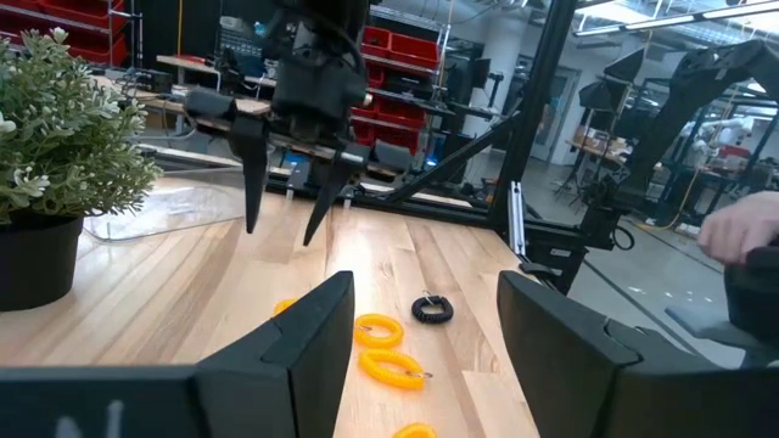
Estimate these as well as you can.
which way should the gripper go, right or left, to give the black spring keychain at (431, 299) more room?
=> Left.
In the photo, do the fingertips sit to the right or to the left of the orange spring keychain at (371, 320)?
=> Right.
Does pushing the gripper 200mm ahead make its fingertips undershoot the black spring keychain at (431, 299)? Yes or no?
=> Yes.
